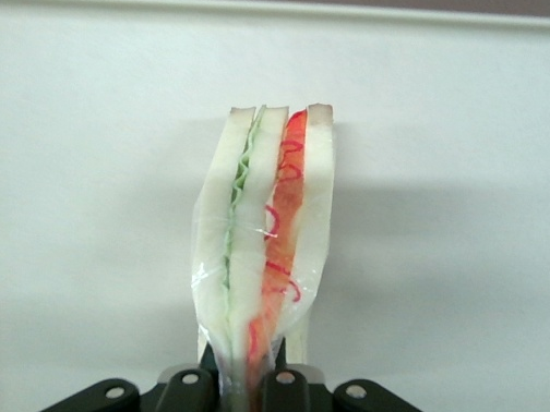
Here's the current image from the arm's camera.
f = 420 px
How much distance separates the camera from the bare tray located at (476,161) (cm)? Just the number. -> 23
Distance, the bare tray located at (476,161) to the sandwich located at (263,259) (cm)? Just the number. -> 15
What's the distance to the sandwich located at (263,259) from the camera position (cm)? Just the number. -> 14
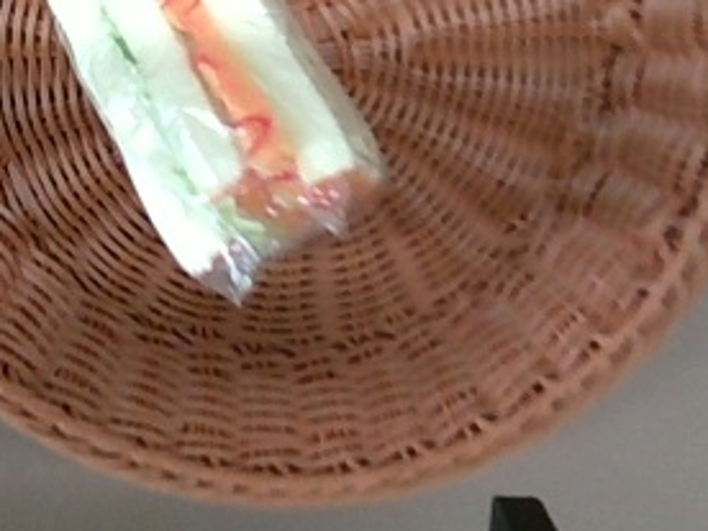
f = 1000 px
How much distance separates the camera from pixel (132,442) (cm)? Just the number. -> 33
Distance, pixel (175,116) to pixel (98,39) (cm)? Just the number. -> 4
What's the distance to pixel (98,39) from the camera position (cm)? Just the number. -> 25
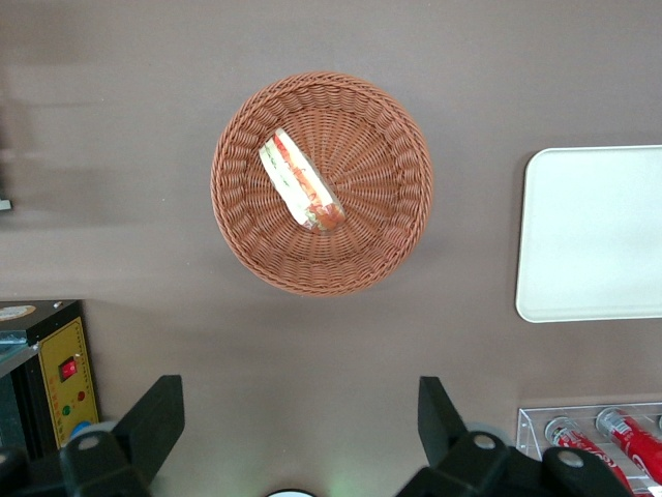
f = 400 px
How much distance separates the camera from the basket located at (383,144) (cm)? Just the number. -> 56
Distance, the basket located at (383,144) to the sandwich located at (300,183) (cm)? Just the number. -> 15
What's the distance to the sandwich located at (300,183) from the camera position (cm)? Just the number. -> 48
